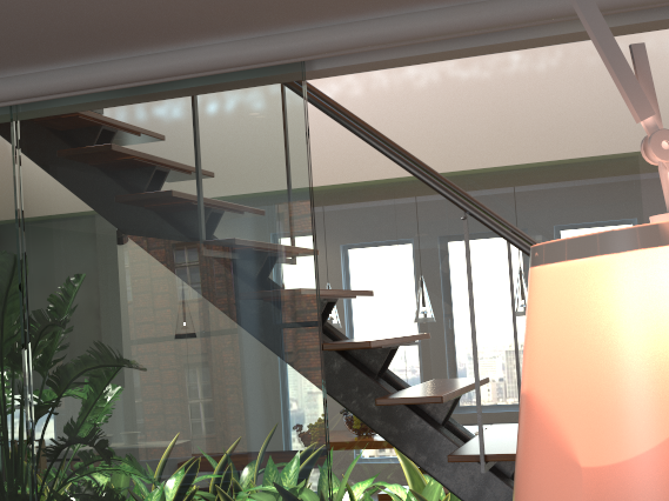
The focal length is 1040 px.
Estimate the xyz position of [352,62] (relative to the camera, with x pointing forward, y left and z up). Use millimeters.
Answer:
(2847, -48, 510)

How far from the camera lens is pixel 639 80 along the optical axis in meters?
0.79

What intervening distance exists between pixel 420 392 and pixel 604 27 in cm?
241

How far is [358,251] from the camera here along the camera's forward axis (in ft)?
17.5

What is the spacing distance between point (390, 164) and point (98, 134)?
2.35 metres

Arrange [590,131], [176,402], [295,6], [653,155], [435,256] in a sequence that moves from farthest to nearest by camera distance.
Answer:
[435,256]
[590,131]
[176,402]
[295,6]
[653,155]

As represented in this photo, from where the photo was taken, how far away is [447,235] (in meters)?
5.20

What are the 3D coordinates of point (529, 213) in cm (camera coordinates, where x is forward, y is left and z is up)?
(508, -95, 18)

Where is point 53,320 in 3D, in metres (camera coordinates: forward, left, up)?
(3.03, 0.82, -0.20)

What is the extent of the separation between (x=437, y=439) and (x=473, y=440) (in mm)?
121

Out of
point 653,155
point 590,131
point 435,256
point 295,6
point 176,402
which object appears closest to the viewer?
point 653,155

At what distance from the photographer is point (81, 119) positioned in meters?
3.03

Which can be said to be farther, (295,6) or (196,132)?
(196,132)

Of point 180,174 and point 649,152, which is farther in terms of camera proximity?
point 180,174

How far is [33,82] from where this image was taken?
296cm

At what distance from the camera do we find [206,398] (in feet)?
9.41

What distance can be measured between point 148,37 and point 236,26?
0.24 m

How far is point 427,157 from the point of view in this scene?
5.10m

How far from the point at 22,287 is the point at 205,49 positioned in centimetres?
90

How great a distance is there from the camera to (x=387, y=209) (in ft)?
17.4

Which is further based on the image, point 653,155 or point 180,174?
point 180,174

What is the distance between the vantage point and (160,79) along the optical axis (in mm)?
2918

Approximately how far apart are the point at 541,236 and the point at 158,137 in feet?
8.52
